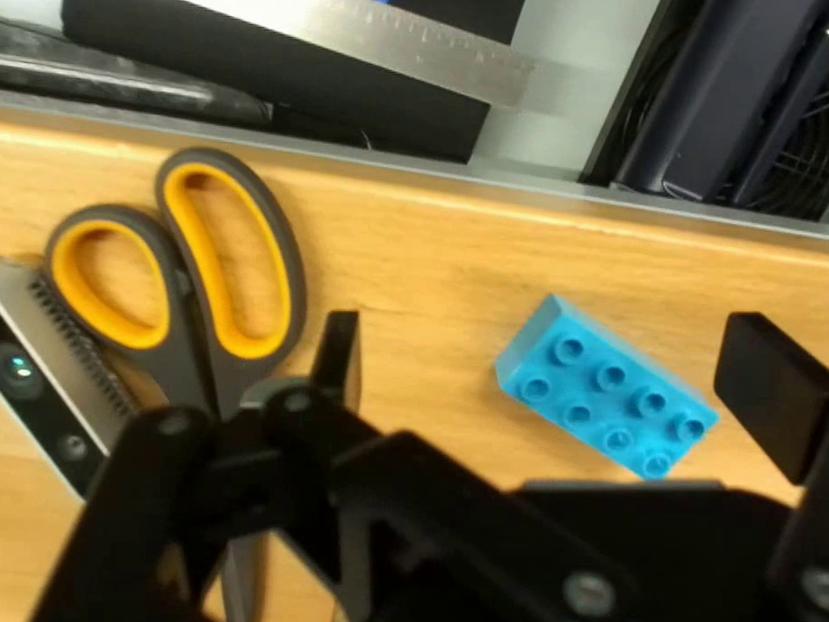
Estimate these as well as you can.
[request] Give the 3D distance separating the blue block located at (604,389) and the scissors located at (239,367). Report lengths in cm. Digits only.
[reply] 11.9
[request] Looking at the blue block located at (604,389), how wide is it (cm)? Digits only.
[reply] 3.5
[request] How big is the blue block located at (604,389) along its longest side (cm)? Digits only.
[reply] 7.1
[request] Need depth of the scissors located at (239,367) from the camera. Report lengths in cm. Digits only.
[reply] 21.8
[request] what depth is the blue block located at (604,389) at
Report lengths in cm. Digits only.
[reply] 21.1
